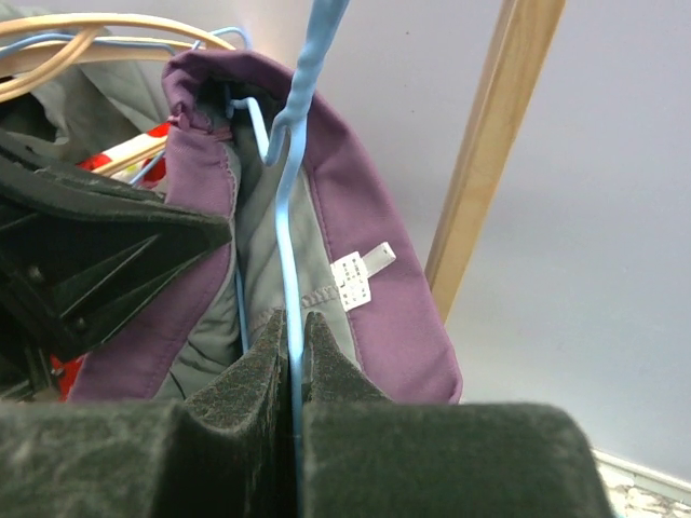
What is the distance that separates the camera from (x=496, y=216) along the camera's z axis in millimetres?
449

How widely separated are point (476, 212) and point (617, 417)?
0.49 metres

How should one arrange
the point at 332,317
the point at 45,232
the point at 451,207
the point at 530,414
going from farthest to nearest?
the point at 451,207 → the point at 332,317 → the point at 45,232 → the point at 530,414

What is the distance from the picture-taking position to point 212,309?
8.36 inches

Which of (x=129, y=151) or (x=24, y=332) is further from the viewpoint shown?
(x=129, y=151)

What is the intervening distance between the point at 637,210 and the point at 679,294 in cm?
10.5

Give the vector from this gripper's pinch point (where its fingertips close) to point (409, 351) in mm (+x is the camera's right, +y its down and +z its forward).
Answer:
(40, 19, 51)

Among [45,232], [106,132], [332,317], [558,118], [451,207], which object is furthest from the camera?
[106,132]

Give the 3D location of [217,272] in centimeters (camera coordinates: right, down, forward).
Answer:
(-5.9, 0.6, 21.3)

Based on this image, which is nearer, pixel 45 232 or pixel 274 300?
pixel 45 232

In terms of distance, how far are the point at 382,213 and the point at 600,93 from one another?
0.23 meters

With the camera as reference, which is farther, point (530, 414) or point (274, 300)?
point (274, 300)

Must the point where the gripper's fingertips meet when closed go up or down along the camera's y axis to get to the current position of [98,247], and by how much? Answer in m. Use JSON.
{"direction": "up", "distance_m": 0.024}

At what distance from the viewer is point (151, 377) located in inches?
7.98

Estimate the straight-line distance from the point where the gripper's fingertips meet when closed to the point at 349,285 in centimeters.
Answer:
6.7

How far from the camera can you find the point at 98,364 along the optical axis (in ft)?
0.65

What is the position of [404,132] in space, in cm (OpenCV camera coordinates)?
(5.1, -11.2, 41.7)

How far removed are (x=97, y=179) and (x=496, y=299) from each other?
1.441 ft

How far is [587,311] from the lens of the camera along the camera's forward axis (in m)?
0.49

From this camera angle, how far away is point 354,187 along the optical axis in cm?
22.3

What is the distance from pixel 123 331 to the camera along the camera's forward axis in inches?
8.00

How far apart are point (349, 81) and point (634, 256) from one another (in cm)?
29.9

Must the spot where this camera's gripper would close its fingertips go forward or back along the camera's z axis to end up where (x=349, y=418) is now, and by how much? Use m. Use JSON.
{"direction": "back", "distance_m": 0.115}

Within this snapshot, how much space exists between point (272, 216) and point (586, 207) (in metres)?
0.31

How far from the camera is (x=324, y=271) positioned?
0.706 feet

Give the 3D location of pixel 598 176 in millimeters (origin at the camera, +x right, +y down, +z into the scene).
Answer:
(207, -68, 393)

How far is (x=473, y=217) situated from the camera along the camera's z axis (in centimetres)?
23.9
